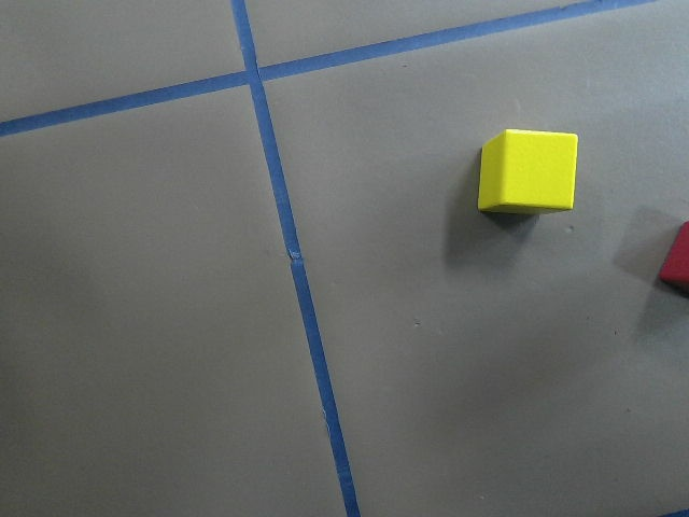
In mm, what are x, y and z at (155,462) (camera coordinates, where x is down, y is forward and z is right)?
(146, 363, -137)

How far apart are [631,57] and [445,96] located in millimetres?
146

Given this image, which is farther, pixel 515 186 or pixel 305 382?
pixel 305 382

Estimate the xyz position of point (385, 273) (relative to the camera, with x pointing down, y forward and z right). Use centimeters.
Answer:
(0.9, 36.9, 3.0)

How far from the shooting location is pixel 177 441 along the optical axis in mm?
363

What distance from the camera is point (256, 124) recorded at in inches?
14.26

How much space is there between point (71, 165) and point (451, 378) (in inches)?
12.42

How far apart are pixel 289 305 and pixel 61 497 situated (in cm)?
21.4

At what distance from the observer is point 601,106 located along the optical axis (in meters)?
0.38

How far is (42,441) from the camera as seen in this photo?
0.36 metres

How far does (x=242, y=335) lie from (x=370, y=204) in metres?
0.13

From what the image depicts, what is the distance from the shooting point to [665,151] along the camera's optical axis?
37.9cm

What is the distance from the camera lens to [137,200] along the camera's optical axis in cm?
35.8

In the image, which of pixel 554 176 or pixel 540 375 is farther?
pixel 540 375

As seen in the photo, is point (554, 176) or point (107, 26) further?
point (107, 26)

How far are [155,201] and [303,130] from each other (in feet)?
0.39

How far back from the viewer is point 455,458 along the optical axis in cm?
37.5

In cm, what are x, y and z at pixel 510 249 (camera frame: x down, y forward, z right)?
(-0.9, 37.4, 12.4)

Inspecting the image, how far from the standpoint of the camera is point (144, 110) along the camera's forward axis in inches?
14.08

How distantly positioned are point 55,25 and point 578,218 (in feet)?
1.33

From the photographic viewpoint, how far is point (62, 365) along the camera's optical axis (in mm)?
358
